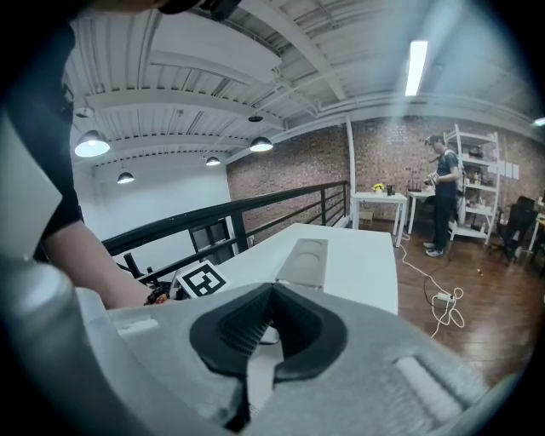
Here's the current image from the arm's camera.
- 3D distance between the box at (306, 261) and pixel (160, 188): 16.8 feet
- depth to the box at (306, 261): 1.1 feet
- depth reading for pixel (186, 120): 6.8 feet
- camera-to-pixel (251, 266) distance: 1.5 feet
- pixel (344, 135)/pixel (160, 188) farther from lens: Pixel (160, 188)
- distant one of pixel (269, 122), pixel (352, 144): Pixel (269, 122)
